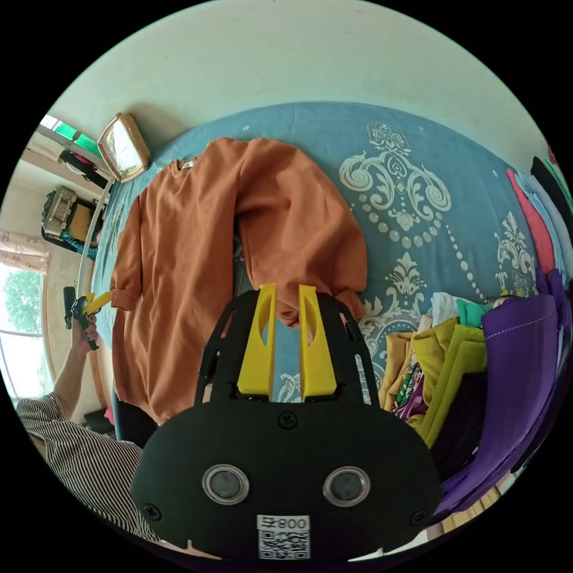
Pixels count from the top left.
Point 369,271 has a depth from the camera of 29.3 cm.
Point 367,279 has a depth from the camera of 29.3 cm.
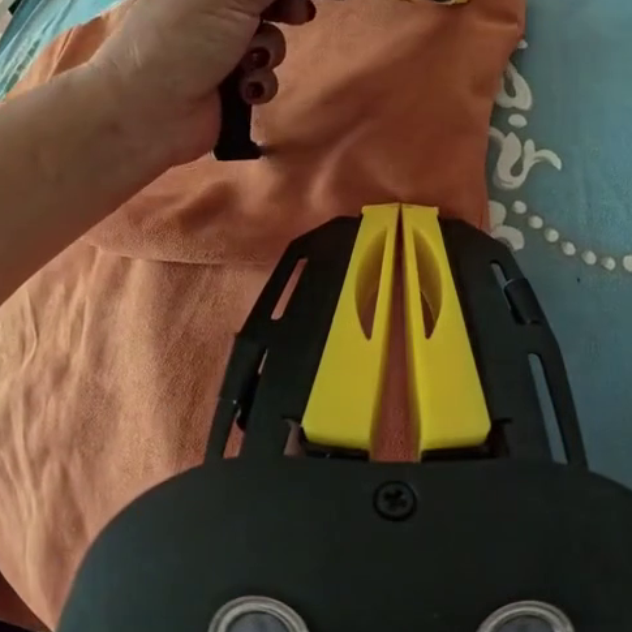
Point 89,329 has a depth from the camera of 28.5 cm.
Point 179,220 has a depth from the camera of 26.3 cm.
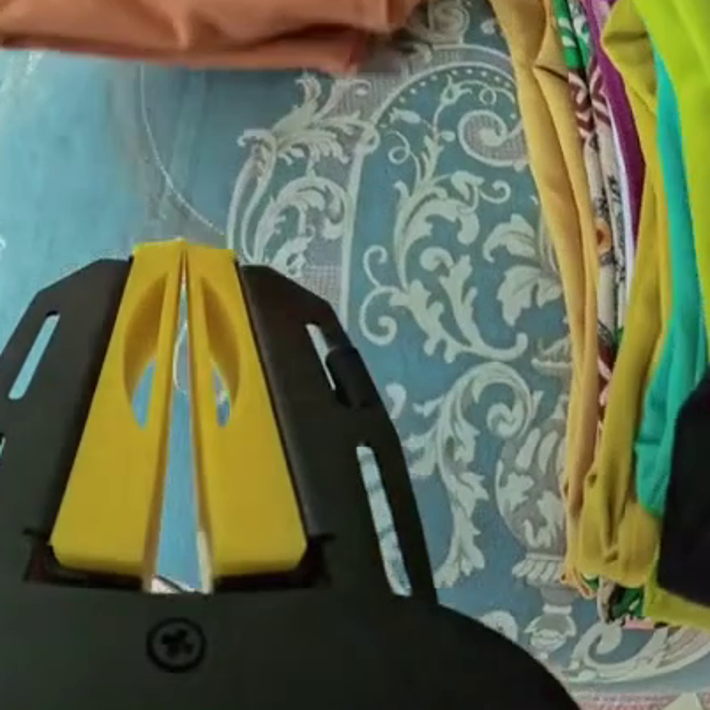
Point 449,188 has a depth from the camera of 30.0 cm.
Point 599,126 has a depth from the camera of 24.3 cm.
